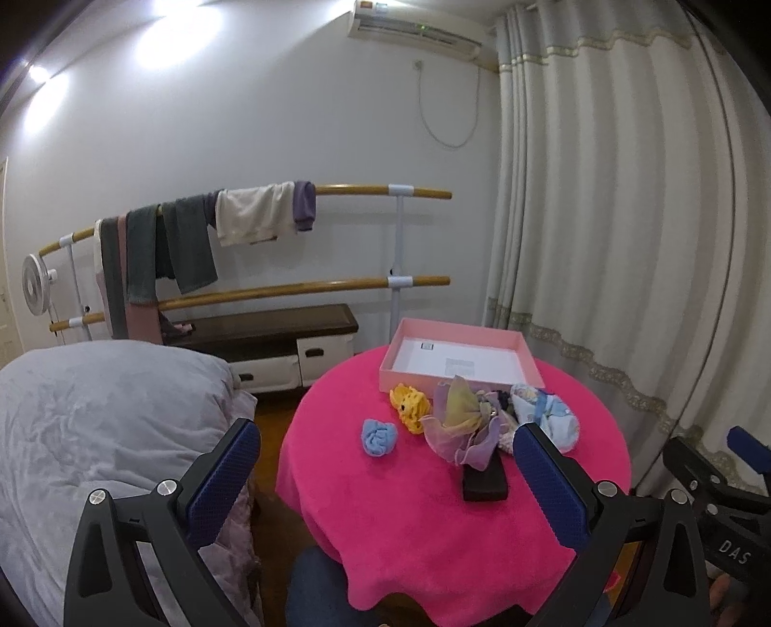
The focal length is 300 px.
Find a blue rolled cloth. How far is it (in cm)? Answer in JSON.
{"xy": [379, 437], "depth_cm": 38.2}
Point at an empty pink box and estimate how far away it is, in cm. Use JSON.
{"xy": [458, 357], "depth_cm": 65.3}
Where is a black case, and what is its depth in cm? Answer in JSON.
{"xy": [485, 480], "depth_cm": 32.3}
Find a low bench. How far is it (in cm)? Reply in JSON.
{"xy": [270, 328], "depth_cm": 147.1}
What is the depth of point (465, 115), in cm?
158.1
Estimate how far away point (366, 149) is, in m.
1.541
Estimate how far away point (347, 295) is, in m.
1.923
